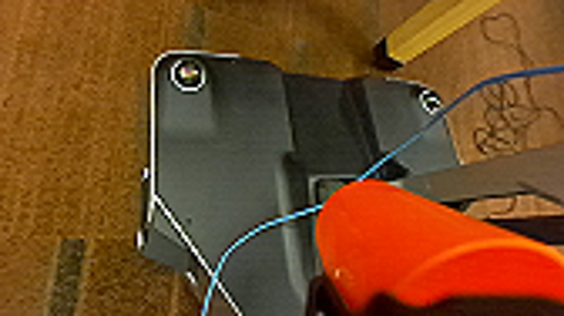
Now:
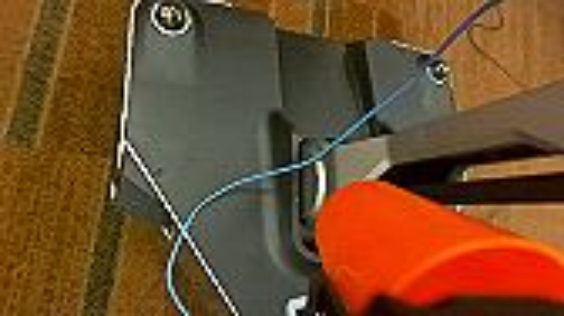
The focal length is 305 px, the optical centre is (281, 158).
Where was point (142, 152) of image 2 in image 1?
[172, 207]
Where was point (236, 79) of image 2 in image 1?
[251, 127]
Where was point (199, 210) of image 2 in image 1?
[228, 257]
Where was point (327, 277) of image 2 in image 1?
on the gripper
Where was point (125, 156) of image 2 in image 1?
[156, 210]
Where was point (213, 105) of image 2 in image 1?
[232, 154]
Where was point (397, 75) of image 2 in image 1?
[395, 109]
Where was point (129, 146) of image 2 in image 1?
[159, 201]
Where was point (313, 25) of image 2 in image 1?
[308, 58]
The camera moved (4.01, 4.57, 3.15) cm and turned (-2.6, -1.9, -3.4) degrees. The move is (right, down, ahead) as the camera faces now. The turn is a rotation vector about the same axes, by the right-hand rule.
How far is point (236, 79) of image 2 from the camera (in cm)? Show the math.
Same point in image 1: (251, 127)
Lens distortion: small
Corrected for the turn = (251, 127) rotated by (2.6, 1.9, 3.4) degrees = (263, 112)
Parallax in y = 112 - 79 = 33 px
Pixels from centre = 112 - 158 = -46 px
Depth = (focal length × move down - pixels from centre × move ahead) / parallax = (305 × 4.57 - (-46) × 3.15) / 33 = (1393.85 - (-144.9)) / 33 = 1538.75 / 33 = 46.6 cm
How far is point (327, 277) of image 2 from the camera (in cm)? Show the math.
Same point in image 1: it moves with the camera, so can't triangulate
Depth by eye ≈ 14.0 cm
